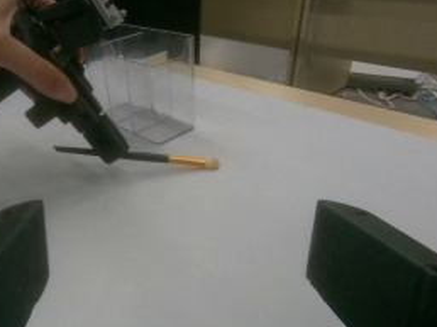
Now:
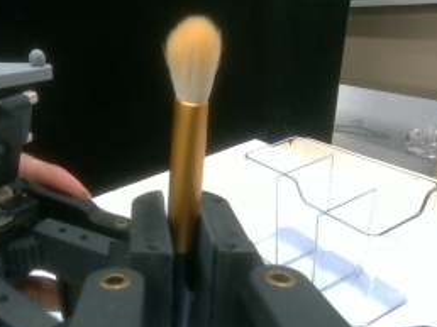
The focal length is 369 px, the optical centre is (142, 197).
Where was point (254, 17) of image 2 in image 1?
out of view
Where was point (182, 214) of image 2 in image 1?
moved
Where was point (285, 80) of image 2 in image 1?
[152, 23]
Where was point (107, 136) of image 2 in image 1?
out of view
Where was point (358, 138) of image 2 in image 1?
hidden
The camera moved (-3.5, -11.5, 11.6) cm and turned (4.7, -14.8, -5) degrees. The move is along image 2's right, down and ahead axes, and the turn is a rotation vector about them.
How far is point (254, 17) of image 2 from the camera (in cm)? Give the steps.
Match in image 1: out of view, so can't triangulate
Estimated depth ≈ 101.4 cm
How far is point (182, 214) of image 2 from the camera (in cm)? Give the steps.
Match in image 1: it moved, so can't triangulate
Estimated depth ≈ 8.1 cm
